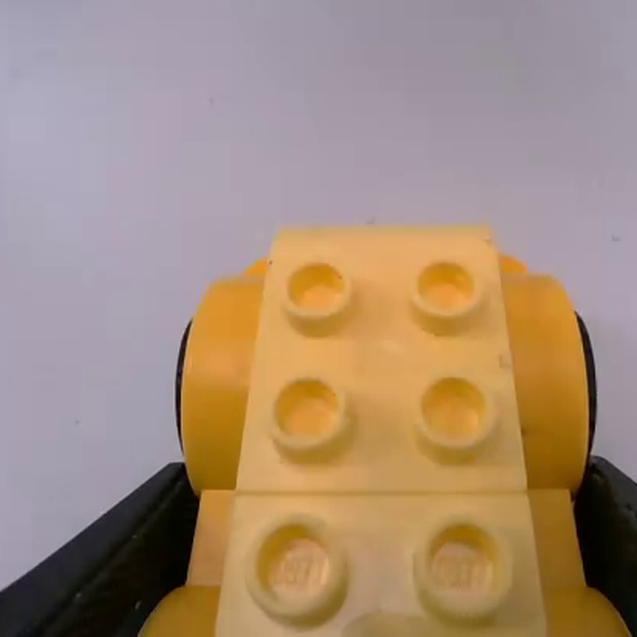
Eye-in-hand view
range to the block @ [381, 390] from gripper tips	3 cm
